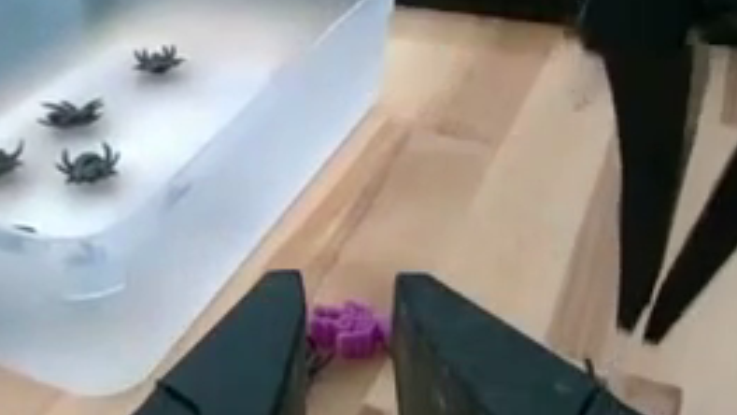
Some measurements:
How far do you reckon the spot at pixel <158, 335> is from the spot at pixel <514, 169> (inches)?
7.0
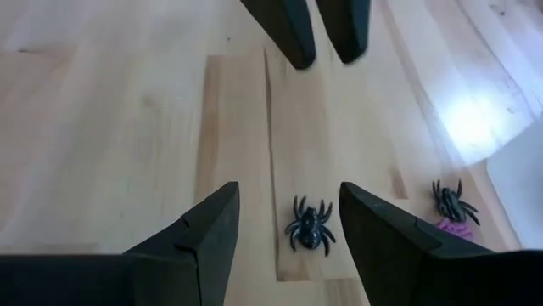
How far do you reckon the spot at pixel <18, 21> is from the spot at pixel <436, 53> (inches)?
13.4
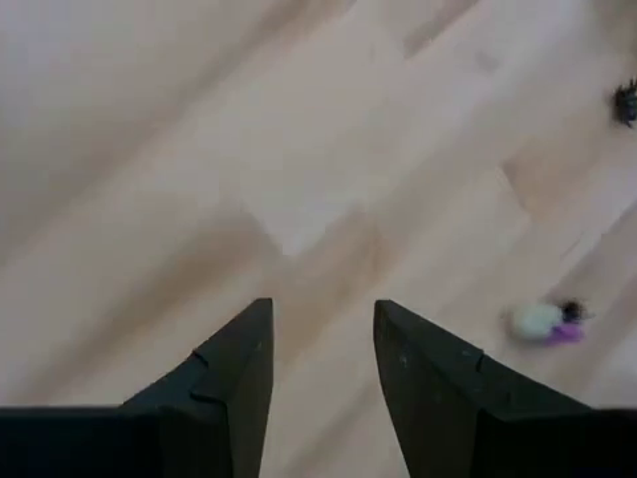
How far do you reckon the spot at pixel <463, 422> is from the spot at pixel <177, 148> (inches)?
7.3
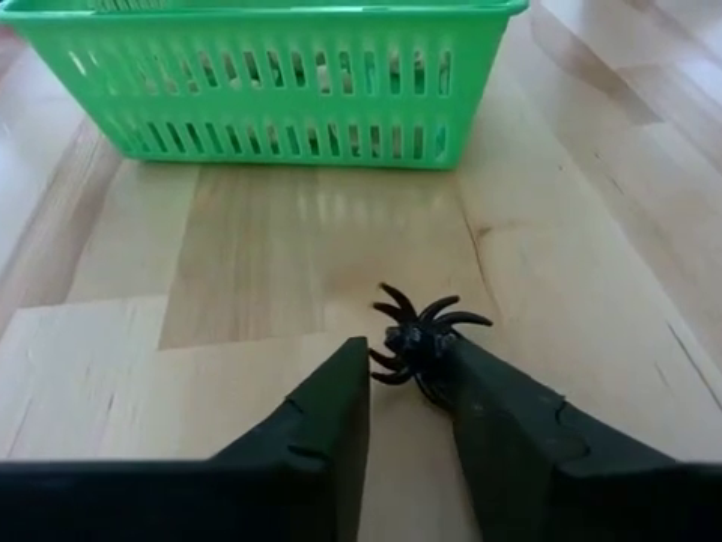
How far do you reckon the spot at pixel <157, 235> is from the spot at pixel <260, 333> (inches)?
2.2
